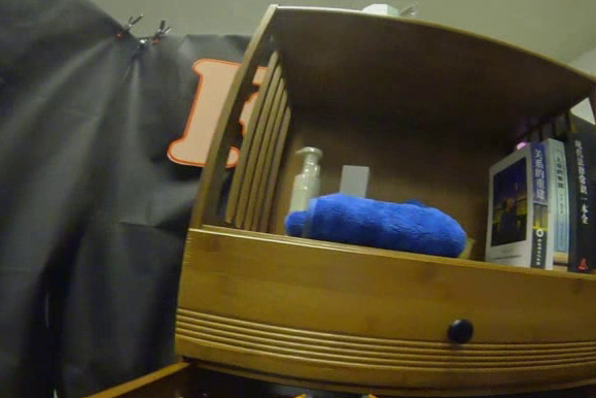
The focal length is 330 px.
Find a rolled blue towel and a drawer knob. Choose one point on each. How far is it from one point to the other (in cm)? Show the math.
Rolled blue towel: pixel (379, 225), depth ≈ 31.6 cm
Drawer knob: pixel (460, 331), depth ≈ 27.0 cm
Offset across the image ≈ 12.9 cm
Depth offset = 31.6 − 27.0 = 4.6 cm
Total distance = √(offset across the image² + depth offset²) = √(12.9² + 4.6²) = 13.7 cm
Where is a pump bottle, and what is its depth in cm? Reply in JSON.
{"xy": [305, 178], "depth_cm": 52.3}
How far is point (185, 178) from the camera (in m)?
0.654
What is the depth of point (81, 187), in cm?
51.3
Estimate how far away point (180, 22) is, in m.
0.692
